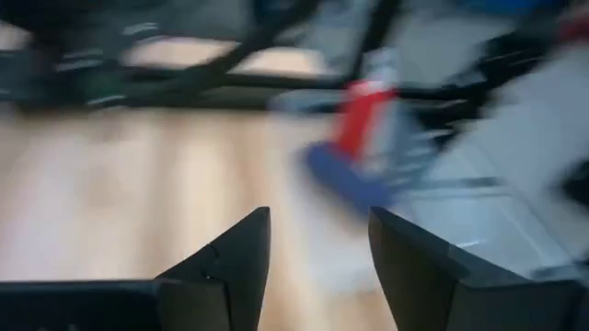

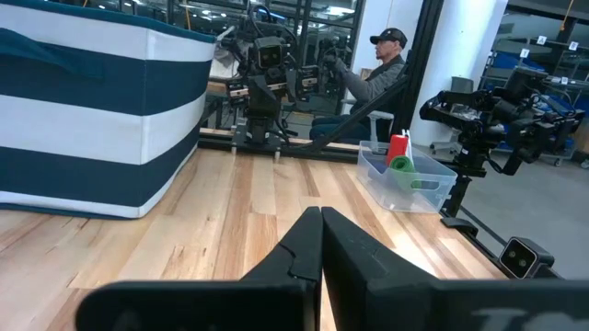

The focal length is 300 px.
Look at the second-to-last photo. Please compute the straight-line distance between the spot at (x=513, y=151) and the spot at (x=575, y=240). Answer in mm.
711 millimetres
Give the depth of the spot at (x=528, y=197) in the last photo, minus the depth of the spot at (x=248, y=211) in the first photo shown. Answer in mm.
2874 millimetres
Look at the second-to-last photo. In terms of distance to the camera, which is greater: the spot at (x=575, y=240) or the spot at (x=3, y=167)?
the spot at (x=575, y=240)
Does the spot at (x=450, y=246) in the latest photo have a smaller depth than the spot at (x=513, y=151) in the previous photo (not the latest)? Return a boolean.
true
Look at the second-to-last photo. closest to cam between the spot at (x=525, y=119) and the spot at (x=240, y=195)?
the spot at (x=240, y=195)
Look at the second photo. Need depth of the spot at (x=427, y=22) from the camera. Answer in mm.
662 millimetres
